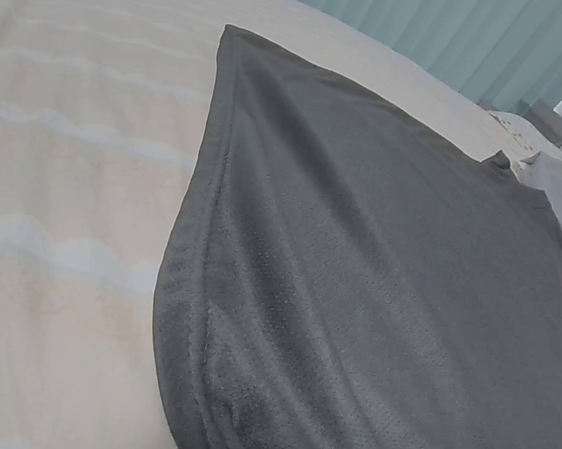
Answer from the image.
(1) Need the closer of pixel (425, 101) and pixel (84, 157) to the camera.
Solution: pixel (84, 157)
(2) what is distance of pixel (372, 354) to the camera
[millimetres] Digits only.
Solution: 141
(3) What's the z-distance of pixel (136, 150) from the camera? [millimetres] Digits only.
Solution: 161
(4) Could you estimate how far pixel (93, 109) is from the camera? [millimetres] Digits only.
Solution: 173
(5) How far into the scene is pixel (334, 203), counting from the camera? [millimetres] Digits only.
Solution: 203
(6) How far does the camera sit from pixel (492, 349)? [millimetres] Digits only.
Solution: 198
